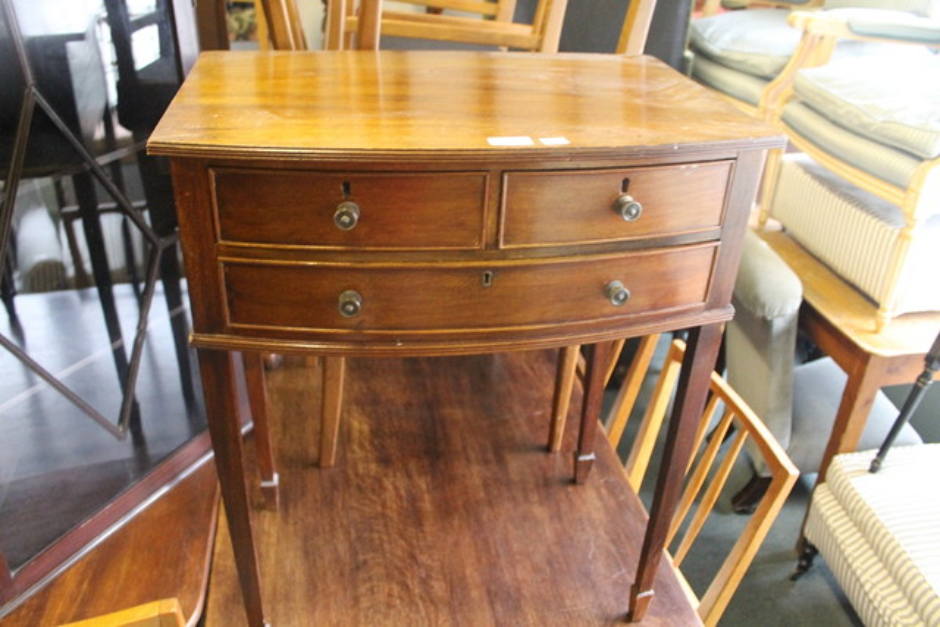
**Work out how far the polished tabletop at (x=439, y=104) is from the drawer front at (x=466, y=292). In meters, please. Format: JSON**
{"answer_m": 0.21}

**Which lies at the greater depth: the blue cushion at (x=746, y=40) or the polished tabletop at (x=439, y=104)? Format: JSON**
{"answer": "blue cushion"}

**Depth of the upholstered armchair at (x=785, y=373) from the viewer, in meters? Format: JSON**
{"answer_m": 1.76}

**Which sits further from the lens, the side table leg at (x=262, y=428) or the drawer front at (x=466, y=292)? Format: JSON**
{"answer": "side table leg"}

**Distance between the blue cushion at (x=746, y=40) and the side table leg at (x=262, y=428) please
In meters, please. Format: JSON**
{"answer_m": 1.61}

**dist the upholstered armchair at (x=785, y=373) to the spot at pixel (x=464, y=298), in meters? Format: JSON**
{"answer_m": 0.80}

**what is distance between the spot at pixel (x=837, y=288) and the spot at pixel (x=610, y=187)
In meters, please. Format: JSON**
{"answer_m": 0.87}

